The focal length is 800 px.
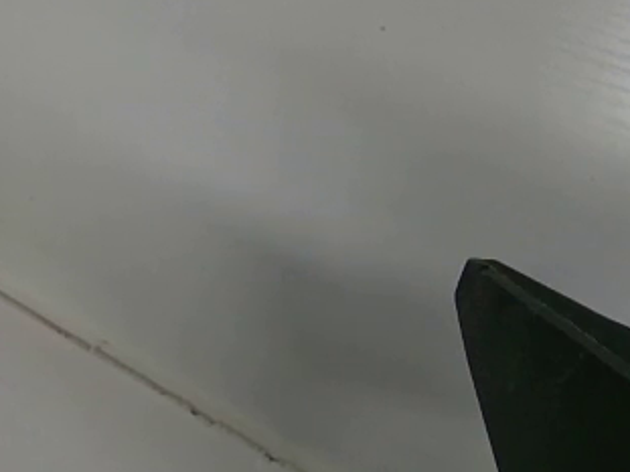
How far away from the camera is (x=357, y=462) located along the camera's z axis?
0.294m

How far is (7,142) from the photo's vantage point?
13.66 inches

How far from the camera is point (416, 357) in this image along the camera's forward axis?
28.3 cm

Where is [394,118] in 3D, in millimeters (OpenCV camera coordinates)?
(27, -41, 278)

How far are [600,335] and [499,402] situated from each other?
0.099ft

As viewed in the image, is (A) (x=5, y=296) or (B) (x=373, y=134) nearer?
(B) (x=373, y=134)

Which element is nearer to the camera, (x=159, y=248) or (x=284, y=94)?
(x=284, y=94)

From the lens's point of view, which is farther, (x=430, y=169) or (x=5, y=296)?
(x=5, y=296)

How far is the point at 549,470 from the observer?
11.6 centimetres

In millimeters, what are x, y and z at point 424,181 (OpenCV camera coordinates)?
(36, -19, 276)

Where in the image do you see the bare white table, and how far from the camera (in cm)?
(276, 71), 29.3 cm

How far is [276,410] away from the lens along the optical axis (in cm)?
30.5

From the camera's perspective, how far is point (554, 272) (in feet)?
0.865

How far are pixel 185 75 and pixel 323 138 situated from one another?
64mm

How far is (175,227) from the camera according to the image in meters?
0.316

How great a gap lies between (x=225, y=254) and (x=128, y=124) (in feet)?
0.225

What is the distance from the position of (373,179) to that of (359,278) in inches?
1.40

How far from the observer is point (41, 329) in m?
0.341
